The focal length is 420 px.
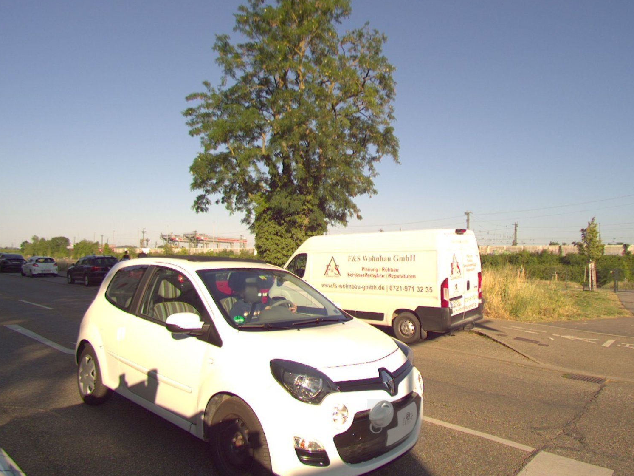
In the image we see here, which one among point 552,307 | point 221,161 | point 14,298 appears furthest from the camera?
point 221,161

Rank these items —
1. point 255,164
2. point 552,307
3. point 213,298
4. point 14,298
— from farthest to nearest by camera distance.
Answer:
1. point 255,164
2. point 14,298
3. point 552,307
4. point 213,298

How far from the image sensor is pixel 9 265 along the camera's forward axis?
36621 millimetres

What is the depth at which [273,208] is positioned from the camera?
2130 centimetres

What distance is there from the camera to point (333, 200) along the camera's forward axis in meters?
22.1

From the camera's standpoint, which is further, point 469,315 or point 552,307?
point 552,307

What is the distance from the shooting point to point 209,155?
20.2 meters

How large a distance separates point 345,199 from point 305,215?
239cm

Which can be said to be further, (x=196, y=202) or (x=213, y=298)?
(x=196, y=202)

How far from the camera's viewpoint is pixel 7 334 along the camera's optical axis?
26.0ft

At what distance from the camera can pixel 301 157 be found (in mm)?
20795

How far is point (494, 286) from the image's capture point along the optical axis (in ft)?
45.7

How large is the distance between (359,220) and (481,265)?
12.4 meters

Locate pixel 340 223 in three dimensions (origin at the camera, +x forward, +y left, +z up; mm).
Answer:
(25923, -1426, 854)

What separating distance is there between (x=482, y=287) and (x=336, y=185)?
14945 mm

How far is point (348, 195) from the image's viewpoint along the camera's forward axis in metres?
21.5

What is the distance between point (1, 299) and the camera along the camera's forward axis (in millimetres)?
14530

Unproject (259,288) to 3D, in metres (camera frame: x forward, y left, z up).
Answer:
(4.28, 0.58, -0.50)

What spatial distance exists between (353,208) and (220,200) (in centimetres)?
800

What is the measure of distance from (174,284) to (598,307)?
65.0ft

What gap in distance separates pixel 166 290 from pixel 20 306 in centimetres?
1121

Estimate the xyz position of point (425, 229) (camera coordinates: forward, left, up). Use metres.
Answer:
(9.34, -2.40, 0.18)

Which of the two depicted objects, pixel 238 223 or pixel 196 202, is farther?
pixel 238 223
